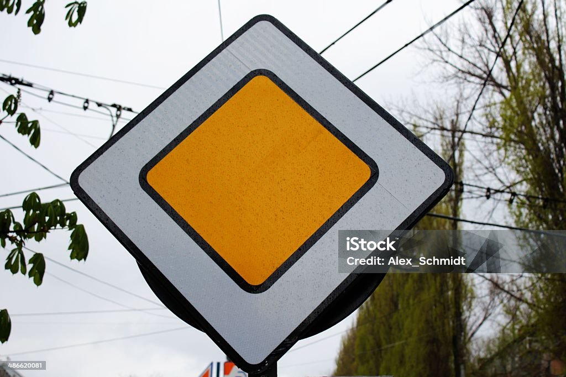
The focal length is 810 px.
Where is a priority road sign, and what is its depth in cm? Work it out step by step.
Pixel: (258, 188)
Opposite edges: (134, 254), (394, 120)
Size in pixels = √((394 − 134)² + (254 − 120)²) = 292 px
Real size ≈ 76.0 cm
Distance from the camera = focal length × real size ÷ size in pixels = 810 × 76.0 ÷ 292 = 210.8 cm
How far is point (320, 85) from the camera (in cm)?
225.0
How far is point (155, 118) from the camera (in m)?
2.24
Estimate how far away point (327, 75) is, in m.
2.27
